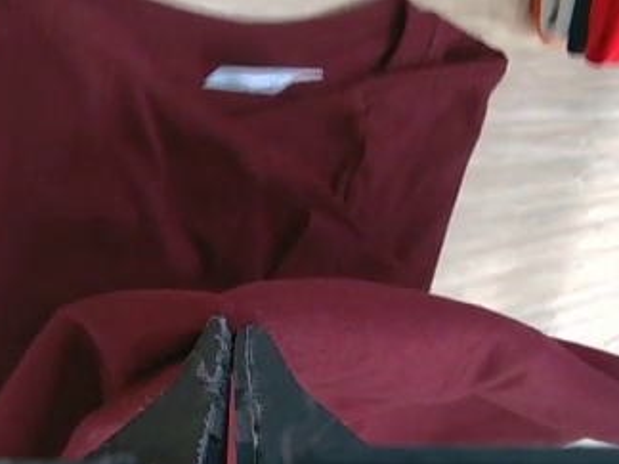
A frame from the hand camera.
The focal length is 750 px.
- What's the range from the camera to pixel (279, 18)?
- Estimated at 28.4 centimeters.
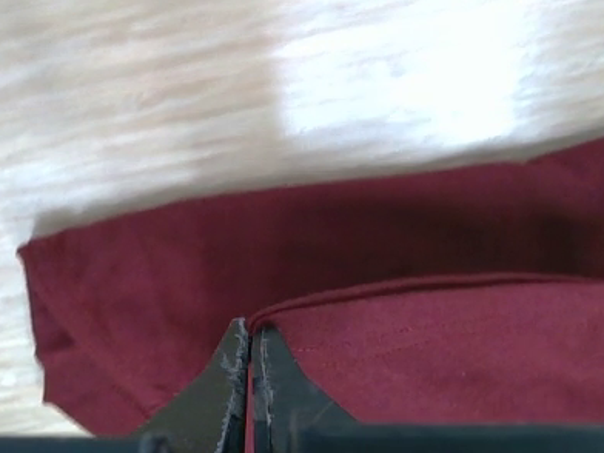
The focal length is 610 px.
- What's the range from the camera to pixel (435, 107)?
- Estimated at 21.7 centimeters.
